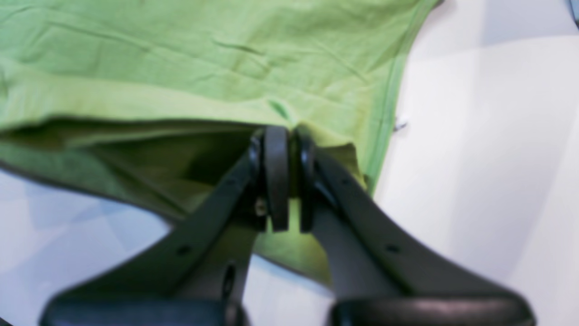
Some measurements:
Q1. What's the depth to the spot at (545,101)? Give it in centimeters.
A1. about 20.9 centimeters

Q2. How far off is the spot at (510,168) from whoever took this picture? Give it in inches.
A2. about 7.8 inches

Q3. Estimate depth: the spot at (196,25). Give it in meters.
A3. about 0.179 meters

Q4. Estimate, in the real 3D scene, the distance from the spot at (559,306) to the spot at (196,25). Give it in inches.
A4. about 14.2 inches

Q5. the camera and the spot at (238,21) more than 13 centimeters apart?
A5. yes

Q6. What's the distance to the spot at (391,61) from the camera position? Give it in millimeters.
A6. about 193 millimeters

